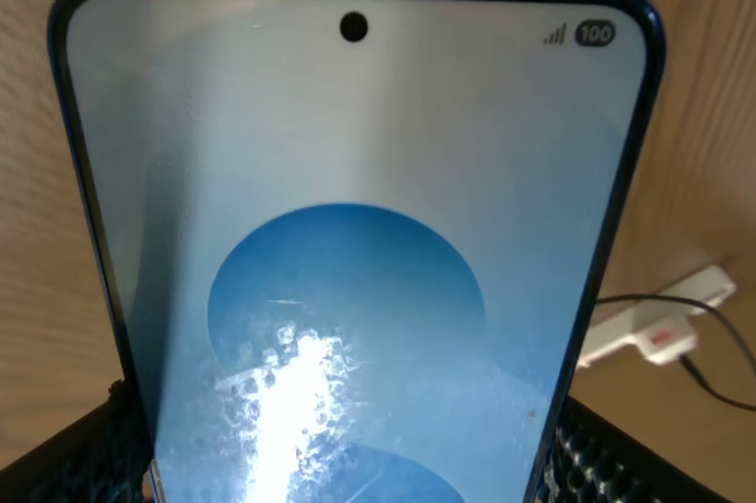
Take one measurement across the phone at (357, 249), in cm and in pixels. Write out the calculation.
Real span ≈ 7.5 cm
Opposite edges: (95, 249), (609, 249)
Apparent span = 609 - 95 = 514 px
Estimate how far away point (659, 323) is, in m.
0.47
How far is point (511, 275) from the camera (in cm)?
7.2
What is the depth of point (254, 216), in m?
0.07
